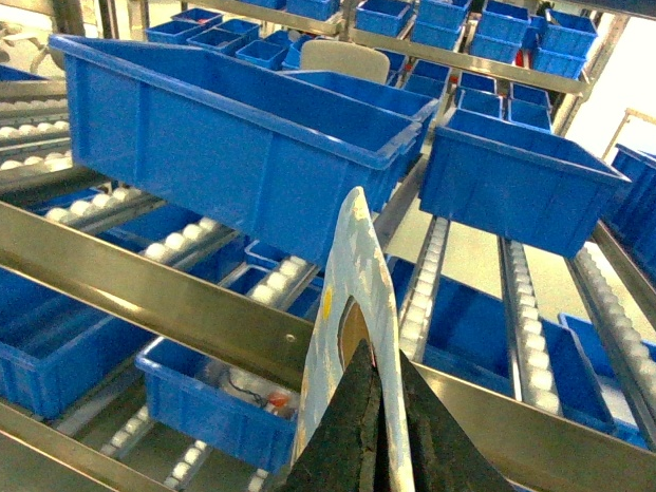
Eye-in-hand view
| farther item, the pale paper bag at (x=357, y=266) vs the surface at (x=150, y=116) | The surface at (x=150, y=116) |
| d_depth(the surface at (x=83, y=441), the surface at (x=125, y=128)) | 0.31 m |
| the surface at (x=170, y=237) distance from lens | 0.57 m |
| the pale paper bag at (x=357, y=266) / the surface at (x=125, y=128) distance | 0.58 m |
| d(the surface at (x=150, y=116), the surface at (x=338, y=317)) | 0.53 m |
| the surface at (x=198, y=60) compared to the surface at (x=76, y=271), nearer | The surface at (x=76, y=271) |
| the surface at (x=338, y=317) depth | 0.13 m |
